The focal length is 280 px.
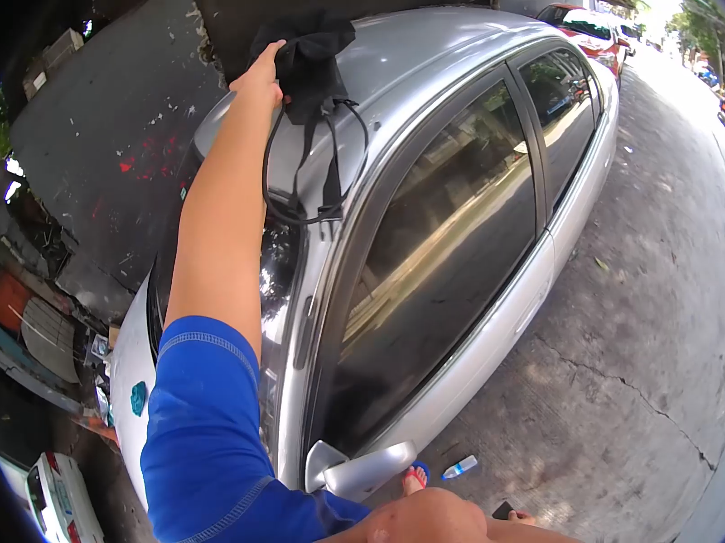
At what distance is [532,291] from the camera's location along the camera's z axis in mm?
652

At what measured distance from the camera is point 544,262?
65.1 centimetres

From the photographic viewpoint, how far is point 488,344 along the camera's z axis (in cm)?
61.8

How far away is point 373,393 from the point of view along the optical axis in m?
0.82

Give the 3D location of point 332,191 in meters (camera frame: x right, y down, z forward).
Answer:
(-0.036, -0.096, 0.326)

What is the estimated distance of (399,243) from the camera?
114.9 cm

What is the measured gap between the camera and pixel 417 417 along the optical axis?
0.58 metres

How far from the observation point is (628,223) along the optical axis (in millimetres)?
1266

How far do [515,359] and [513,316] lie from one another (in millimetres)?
796

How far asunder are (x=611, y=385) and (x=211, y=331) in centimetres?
166.3

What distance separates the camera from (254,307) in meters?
0.24

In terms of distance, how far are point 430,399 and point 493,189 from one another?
0.72 metres

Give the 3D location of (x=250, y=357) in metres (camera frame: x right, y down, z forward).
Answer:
(-0.093, 0.069, 0.207)

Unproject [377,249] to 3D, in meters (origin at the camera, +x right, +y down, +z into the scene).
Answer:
(0.058, -0.086, 1.069)

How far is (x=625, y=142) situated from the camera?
1.53m
